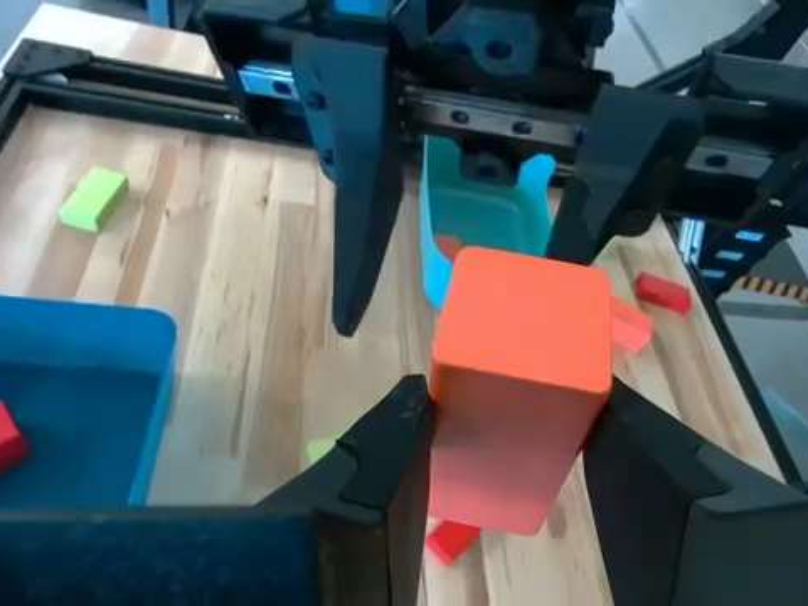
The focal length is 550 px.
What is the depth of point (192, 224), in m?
0.497
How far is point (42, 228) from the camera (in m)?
0.450
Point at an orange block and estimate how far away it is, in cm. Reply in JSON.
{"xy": [522, 376], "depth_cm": 8.8}
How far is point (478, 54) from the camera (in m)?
0.165
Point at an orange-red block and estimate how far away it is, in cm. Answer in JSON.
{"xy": [450, 537], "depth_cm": 38.3}
